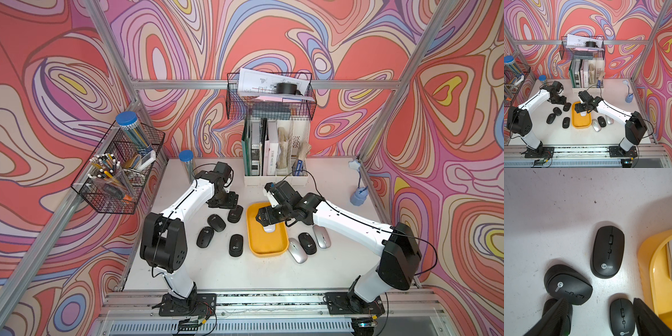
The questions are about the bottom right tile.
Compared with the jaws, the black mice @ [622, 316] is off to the right.
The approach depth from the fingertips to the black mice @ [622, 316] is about 6 cm.
